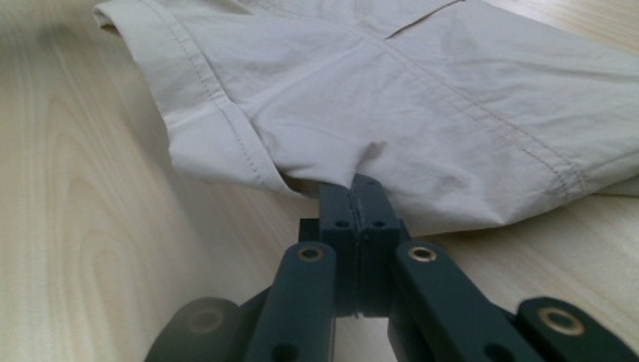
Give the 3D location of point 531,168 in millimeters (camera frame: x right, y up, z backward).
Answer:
(87, 5, -133)

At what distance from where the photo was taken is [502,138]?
0.155 metres

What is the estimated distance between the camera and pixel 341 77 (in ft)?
0.588

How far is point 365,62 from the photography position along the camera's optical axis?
19.0 centimetres

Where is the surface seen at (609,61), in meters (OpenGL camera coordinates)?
(0.167, 0.069, -0.187)

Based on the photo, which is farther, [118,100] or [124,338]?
[118,100]

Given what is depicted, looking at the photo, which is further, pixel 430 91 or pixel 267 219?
pixel 430 91

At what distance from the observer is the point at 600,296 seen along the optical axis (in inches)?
4.77

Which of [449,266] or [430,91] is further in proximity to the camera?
[430,91]

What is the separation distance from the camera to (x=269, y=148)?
0.129 metres

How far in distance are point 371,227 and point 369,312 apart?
0.021 meters

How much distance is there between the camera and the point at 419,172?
13.4 cm

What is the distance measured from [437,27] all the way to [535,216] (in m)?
0.145

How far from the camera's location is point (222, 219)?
148 mm

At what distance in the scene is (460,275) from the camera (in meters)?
0.065

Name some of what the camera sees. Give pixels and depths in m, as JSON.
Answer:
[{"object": "cloth", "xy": [421, 97], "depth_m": 0.176}]

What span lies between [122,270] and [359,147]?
0.113 metres

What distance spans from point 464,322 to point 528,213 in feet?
0.298
